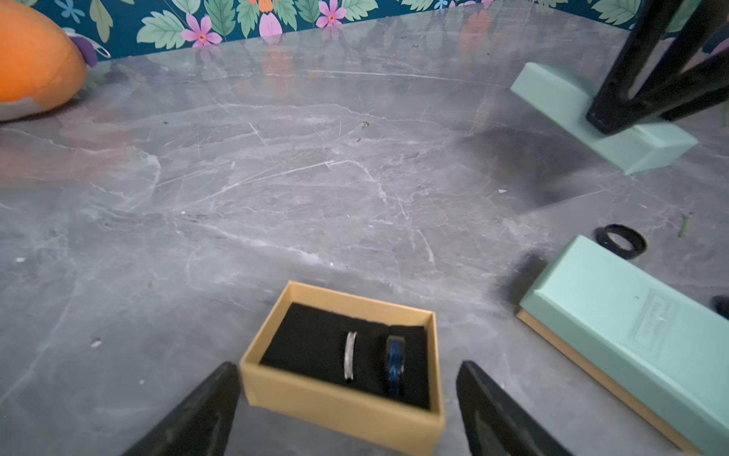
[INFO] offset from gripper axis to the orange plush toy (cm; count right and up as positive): -32, 11
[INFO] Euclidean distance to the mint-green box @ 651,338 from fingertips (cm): 13
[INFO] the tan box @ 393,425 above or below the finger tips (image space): below
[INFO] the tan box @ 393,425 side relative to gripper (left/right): right
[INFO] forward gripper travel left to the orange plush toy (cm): 25
